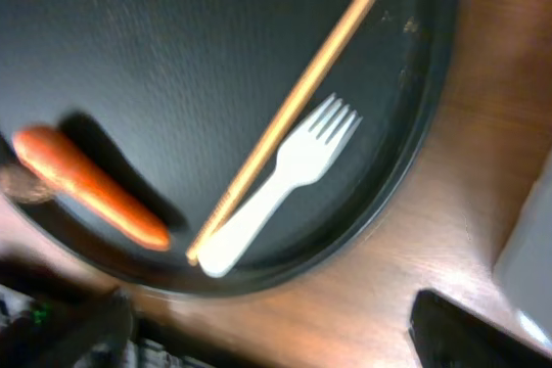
How much should the hand move in the plane at right angles to the fingers to point right at the thin wooden stick at [343, 30]? Report lengths in cm.
=> I'd say 3.7 cm to the right and 7.2 cm up.
Where is the round tray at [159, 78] relative to my fingertips, in my own frame? Report lengths in cm.
=> The fingertips need to go 7.4 cm to the left, 4.4 cm up and 15.3 cm forward.
Side offset from my fingertips to the fork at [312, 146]? Report lengths in cm.
=> That's 2.4 cm to the right.
How deep is the thin wooden stick at [343, 30] relative to the fingertips, in the gripper's pointing direction? Report lengths in cm.
=> About 12.0 cm, forward only.
how far forward along the tool axis is the fork relative to the finger tips
Report lengths in cm.
=> Something like 12.1 cm.
How far vertically does the fork sit from the gripper's forward line, in the gripper's own frame? Report lengths in cm.
=> 0.7 cm up.
